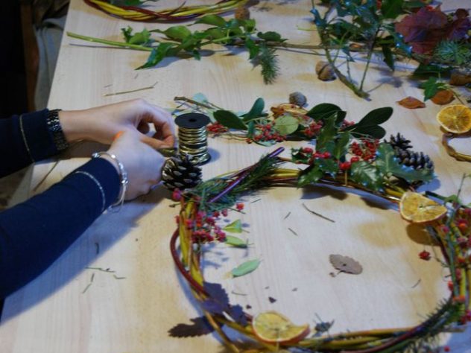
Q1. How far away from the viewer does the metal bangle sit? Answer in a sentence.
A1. The metal bangle lies at roughly 45.1 in from the camera.

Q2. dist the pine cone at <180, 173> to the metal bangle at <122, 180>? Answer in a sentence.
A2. The straight-line distance between the pine cone at <180, 173> and the metal bangle at <122, 180> is 2.7 in.

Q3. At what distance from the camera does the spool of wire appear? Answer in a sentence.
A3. From the look of it, the spool of wire is 48.4 in from the camera.

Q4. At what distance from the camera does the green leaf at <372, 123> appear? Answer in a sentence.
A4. The distance between the camera and the green leaf at <372, 123> comes out to 50.5 in.

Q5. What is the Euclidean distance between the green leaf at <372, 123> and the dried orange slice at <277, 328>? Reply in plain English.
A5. Straight-line distance, the green leaf at <372, 123> to the dried orange slice at <277, 328>: 16.1 in.

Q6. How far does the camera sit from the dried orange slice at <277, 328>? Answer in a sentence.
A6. The range from the camera to the dried orange slice at <277, 328> is 38.0 in.

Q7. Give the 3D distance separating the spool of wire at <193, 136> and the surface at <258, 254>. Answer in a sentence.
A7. As the crow flies, the spool of wire at <193, 136> to the surface at <258, 254> is 8.2 in.

